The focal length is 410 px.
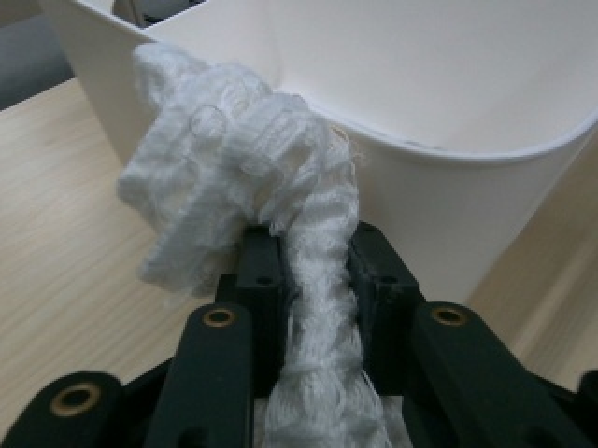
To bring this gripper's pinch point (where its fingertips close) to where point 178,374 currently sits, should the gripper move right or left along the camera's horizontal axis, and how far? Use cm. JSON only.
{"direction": "left", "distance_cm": 2.0}

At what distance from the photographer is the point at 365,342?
8.1cm

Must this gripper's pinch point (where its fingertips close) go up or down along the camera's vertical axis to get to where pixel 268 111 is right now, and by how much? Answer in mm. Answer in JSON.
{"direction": "up", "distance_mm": 33}

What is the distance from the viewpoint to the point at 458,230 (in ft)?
0.399

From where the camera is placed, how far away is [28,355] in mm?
214

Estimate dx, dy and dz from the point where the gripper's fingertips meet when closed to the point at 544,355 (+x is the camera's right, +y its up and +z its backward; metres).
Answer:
(0.122, -0.060, -0.099)

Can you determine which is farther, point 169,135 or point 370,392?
point 169,135

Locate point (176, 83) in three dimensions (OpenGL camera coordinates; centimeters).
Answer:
(-3.4, 3.9, -11.1)

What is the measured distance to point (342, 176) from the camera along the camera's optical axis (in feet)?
0.307

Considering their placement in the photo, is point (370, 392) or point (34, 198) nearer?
point (370, 392)

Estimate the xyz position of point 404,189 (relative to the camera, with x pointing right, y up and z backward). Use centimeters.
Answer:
(2.6, 0.9, -10.1)

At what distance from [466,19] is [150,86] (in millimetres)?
214

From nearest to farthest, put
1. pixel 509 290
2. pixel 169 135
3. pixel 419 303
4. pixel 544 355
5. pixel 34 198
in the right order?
pixel 419 303 → pixel 169 135 → pixel 544 355 → pixel 509 290 → pixel 34 198

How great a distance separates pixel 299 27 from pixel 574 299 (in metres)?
0.271

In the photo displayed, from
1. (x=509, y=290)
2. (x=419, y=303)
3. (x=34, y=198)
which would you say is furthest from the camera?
(x=34, y=198)

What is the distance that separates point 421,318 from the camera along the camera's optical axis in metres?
0.070

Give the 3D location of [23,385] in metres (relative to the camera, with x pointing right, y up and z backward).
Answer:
(-0.145, -0.085, -0.204)

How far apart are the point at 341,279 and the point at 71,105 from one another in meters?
0.382

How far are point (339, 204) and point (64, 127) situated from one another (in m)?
0.347

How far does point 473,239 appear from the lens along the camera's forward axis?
131 mm

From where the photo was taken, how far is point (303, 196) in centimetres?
9.2

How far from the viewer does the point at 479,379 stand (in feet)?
0.186

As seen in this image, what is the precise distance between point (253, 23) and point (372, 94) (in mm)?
112

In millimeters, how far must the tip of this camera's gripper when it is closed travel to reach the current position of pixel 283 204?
26

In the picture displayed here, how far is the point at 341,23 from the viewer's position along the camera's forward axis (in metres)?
0.309

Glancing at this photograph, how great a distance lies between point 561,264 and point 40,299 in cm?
31.4
